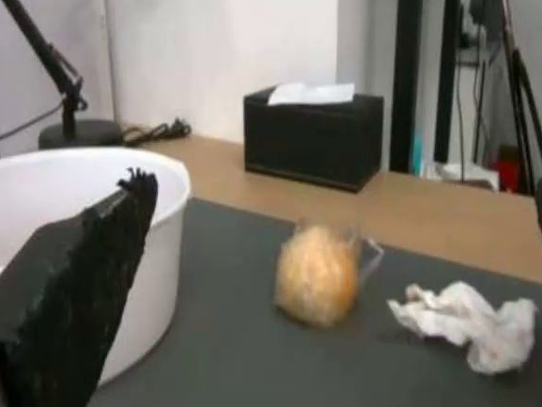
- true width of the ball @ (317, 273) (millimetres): 75
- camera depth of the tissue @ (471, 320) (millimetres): 383
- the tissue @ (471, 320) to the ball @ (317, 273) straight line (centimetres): 13
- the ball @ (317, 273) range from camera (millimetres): 397
